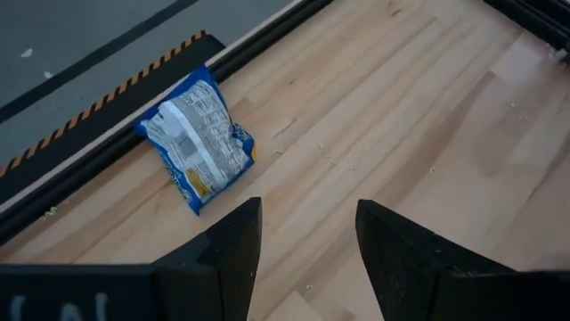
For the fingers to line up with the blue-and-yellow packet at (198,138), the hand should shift eleven centimetres left.
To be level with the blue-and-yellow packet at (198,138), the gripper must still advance twenty centimetres.
